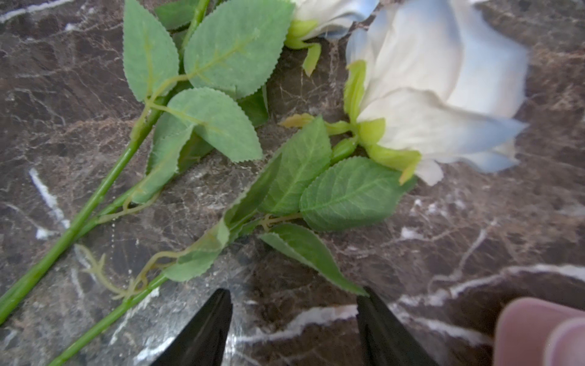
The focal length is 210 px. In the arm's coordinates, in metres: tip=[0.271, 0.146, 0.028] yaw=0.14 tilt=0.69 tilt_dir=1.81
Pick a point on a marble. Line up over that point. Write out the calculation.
Marble: at (480, 240)
Where the gripper would land: (294, 290)
Gap right in the image ~ 0.102 m
Gap up in the image ~ 0.026 m
Image right, in the arm's axes = (cos(yaw), sin(yaw)) = (cos(0.14), sin(0.14)) = (0.990, 0.140)
Image up, in the arm's axes = (-sin(yaw), cos(yaw)) = (-0.140, 0.990)
Move = gap right * image right + gap up * image up = 0.102 * (0.990, 0.140) + 0.026 * (-0.140, 0.990) = (0.097, 0.040) m
Goal = tip + move = (0.271, 0.146) + (0.097, 0.040) = (0.368, 0.186) m
Distance to move = sqrt(0.097**2 + 0.040**2) = 0.105 m
Lined up already (within 0.02 m)? 0.105 >= 0.02, so no
